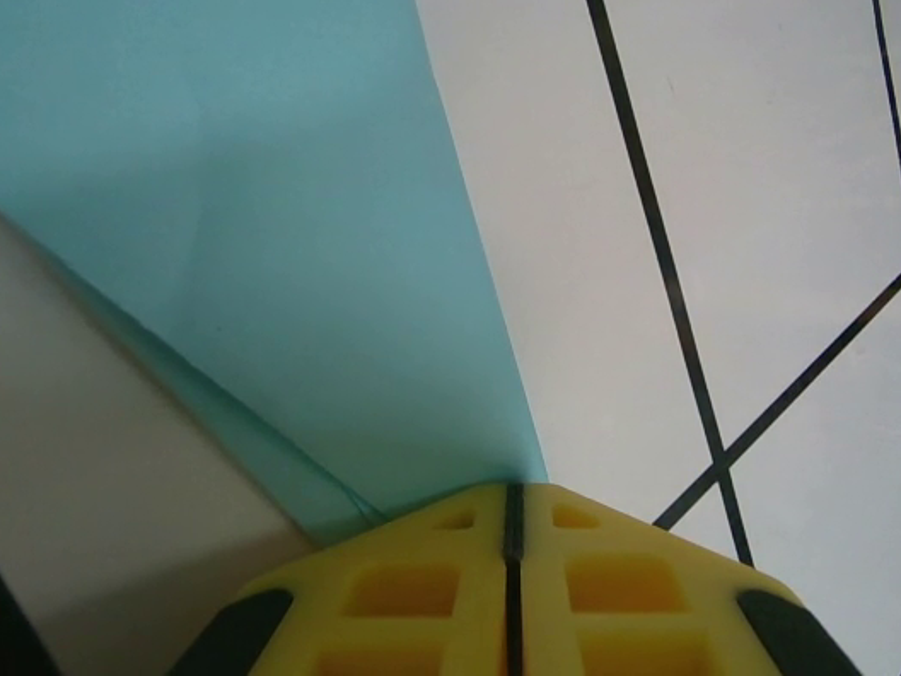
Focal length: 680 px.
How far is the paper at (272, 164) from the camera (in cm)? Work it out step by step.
Real size ≈ 4.8 cm
Edge pixels: (28, 232), (444, 118)
Apparent size = √((444 − 28)² + (232 − 118)²) = 431 px
Distance = focal length × real size ÷ apparent size = 680 × 4.8 ÷ 431 = 7.6 cm
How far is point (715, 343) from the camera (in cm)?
12.8
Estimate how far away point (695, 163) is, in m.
0.123
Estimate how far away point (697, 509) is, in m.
0.125
